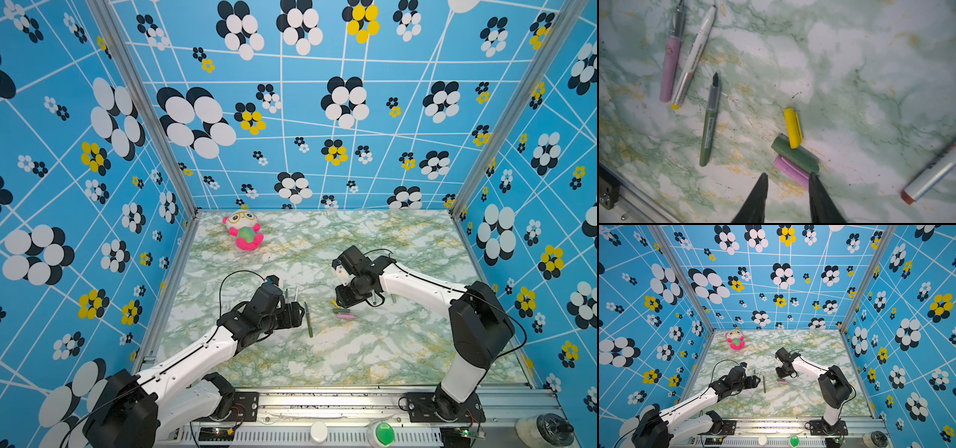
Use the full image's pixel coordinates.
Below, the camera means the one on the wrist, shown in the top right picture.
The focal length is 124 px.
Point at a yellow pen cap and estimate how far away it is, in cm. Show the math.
Position in the image: (793, 127)
Edge pixels: (789, 107), (797, 147)
Apparent span = √((797 − 789)² + (147 − 107)²) = 41 px
Actual span ≈ 4.1 cm
Depth = focal length × actual span ÷ apparent span = 124 × 4.1 ÷ 41 = 12.4 cm
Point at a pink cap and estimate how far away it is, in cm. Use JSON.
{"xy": [792, 170], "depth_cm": 14.1}
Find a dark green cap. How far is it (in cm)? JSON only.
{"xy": [794, 156], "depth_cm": 13.7}
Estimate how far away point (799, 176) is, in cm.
14.0
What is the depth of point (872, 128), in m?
0.13
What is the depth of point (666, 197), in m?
0.21
